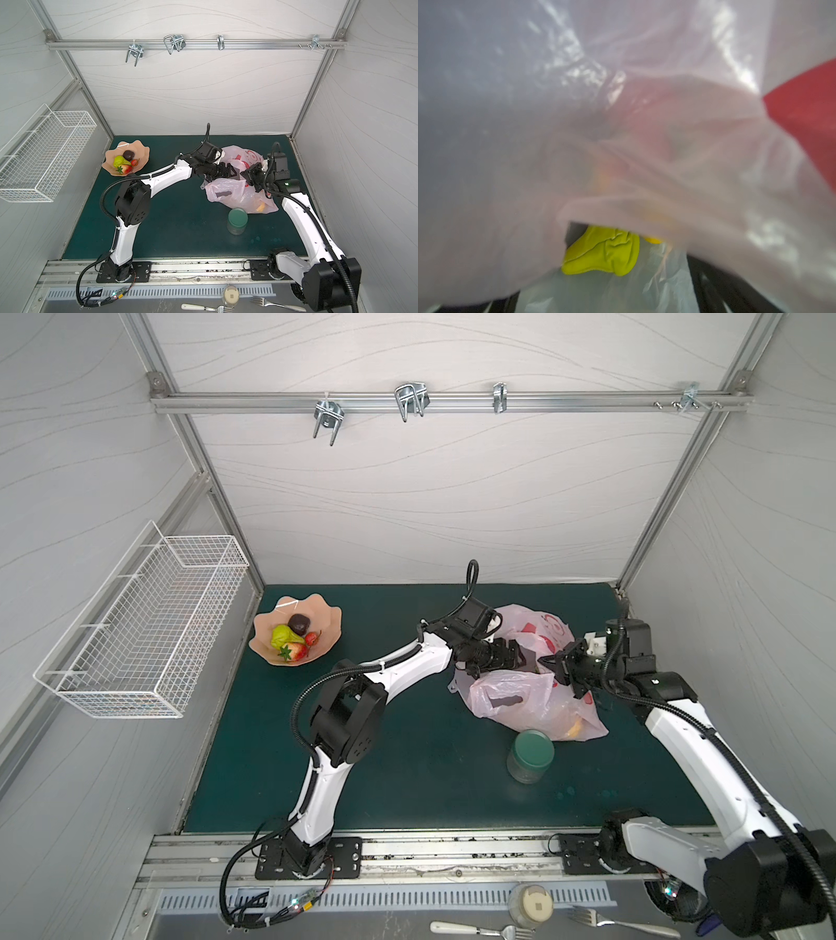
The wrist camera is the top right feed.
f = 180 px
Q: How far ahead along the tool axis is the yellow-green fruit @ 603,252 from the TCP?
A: I'd say 58 millimeters.
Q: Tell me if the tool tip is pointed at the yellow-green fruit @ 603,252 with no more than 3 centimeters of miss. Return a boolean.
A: False
